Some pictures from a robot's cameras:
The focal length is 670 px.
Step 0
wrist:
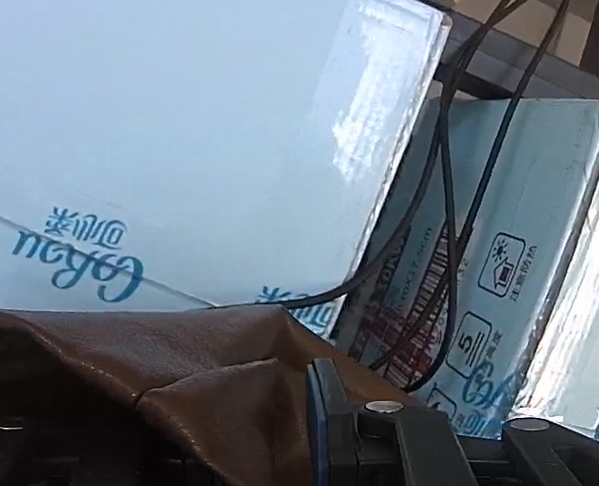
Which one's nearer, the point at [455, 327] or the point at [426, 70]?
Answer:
point at [426, 70]
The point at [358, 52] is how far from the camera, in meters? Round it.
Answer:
0.24
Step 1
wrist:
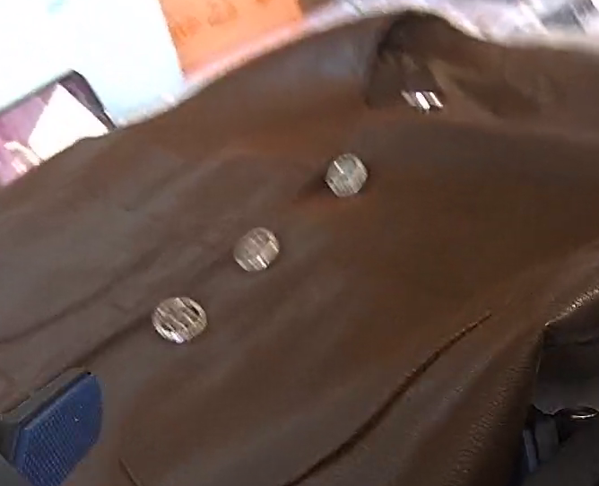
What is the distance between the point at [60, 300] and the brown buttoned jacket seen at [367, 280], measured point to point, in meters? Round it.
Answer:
0.15
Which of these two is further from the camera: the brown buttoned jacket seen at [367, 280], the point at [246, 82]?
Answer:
point at [246, 82]
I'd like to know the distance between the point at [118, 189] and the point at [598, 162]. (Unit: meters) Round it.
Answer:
0.27
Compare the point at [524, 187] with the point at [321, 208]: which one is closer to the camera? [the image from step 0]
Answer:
point at [321, 208]
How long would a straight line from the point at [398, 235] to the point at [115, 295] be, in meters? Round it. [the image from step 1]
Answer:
0.13
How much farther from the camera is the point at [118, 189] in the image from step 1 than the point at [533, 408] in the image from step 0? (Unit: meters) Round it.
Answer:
0.13
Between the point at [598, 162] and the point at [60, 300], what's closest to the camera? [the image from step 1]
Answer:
point at [598, 162]
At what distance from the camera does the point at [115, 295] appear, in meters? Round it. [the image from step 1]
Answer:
0.29
